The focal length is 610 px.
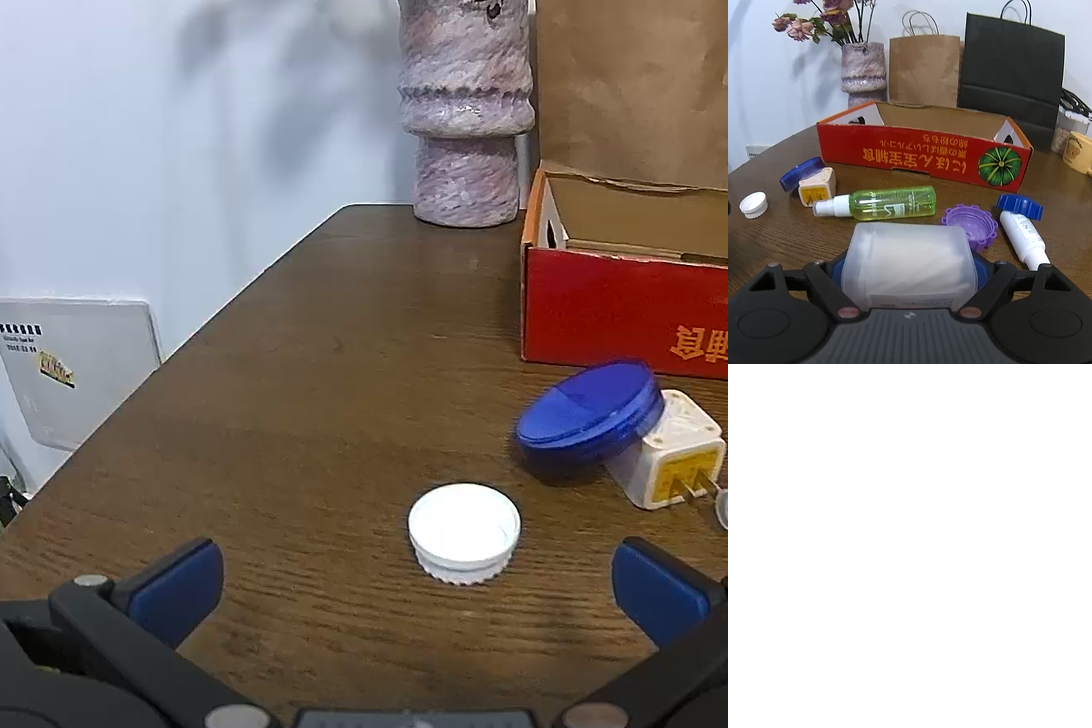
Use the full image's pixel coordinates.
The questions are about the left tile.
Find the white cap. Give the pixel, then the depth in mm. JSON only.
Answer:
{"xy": [465, 530], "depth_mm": 213}

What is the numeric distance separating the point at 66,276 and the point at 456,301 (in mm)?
769

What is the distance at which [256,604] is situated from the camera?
21.0 centimetres

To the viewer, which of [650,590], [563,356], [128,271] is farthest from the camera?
[128,271]

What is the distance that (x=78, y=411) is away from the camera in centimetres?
106.9

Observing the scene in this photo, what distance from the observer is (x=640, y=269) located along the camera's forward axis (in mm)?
296

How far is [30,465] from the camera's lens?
4.067 ft

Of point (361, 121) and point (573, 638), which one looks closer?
point (573, 638)

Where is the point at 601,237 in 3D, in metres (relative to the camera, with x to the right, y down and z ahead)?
(0.210, -0.115, 0.510)

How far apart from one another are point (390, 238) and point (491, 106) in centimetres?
15.7

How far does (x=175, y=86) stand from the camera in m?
0.726

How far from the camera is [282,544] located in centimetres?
23.7

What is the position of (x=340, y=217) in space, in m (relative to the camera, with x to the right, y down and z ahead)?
(-0.026, -0.159, 0.651)

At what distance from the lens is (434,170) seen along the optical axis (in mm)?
578

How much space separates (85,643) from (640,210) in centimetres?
52.9

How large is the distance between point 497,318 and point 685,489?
0.200m

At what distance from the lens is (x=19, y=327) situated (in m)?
1.017

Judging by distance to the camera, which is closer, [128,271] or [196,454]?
[196,454]
